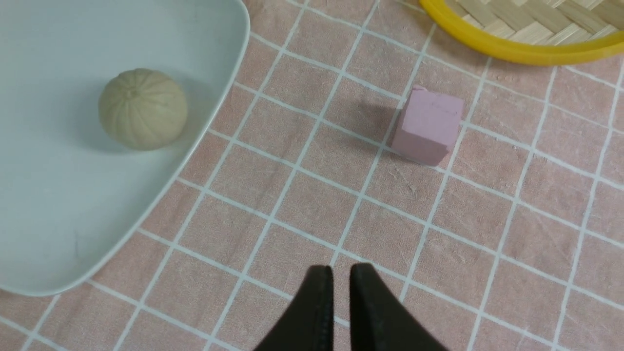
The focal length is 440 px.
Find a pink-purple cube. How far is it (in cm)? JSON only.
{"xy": [428, 124], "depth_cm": 27.6}
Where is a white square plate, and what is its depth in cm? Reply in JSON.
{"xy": [59, 204], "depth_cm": 28.5}
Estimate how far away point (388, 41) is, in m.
0.335
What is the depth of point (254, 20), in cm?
33.5
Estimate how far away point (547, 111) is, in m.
0.320
